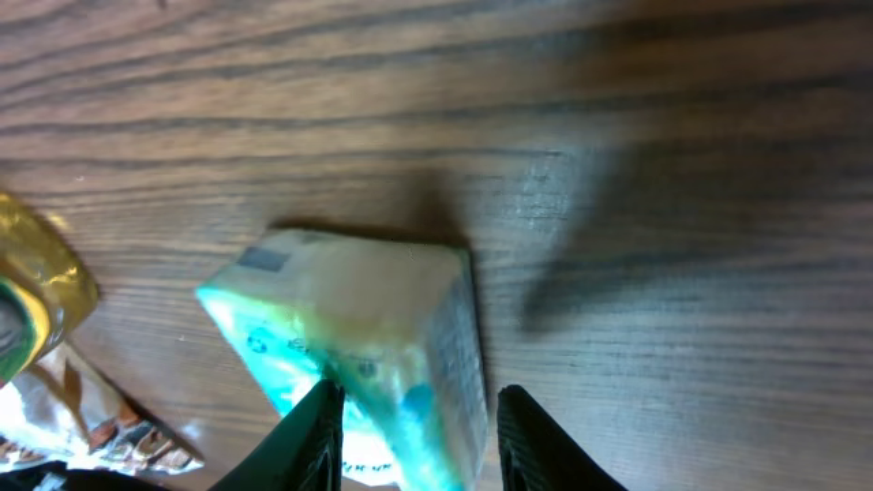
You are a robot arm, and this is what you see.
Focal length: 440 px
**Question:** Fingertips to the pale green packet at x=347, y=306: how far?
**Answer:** roughly 0.031 m

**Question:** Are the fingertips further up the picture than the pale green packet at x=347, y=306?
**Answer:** no

